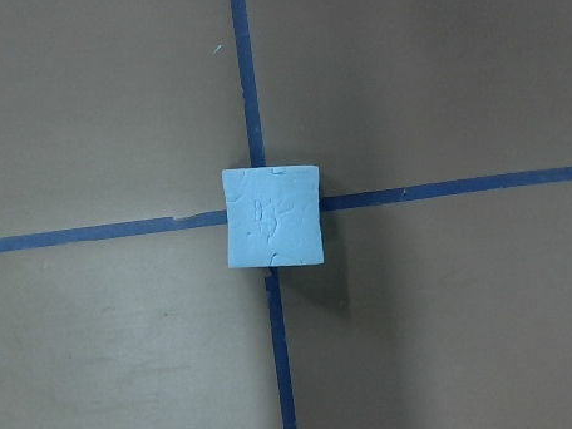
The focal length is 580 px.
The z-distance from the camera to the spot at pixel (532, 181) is 43.9cm.
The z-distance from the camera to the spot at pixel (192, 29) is 41.8cm.
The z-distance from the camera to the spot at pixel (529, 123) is 43.4cm.
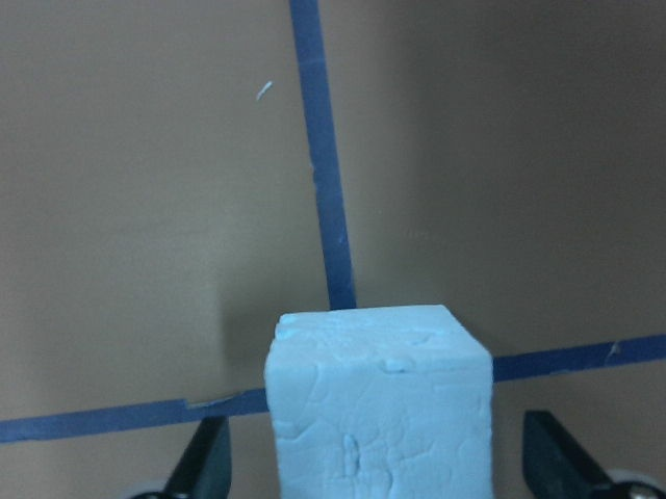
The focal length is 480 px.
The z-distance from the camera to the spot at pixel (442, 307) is 17.8cm.
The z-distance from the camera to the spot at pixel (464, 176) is 17.6cm.
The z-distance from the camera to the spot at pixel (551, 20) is 17.0cm.
